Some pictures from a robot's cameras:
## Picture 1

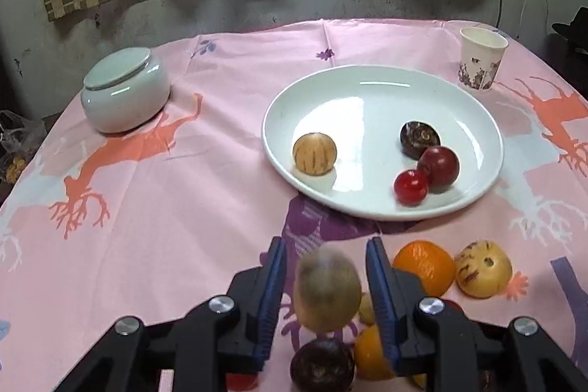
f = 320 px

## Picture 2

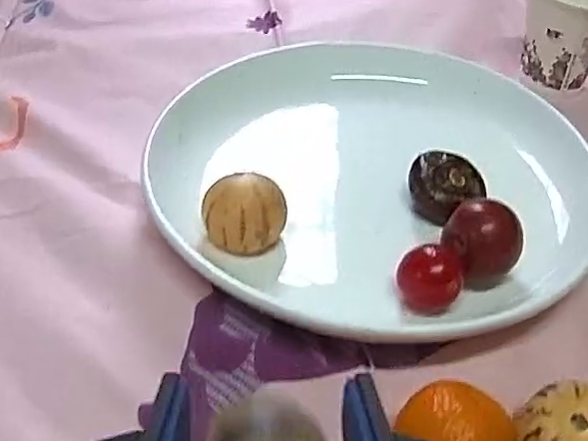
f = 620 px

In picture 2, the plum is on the right.
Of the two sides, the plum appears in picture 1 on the right.
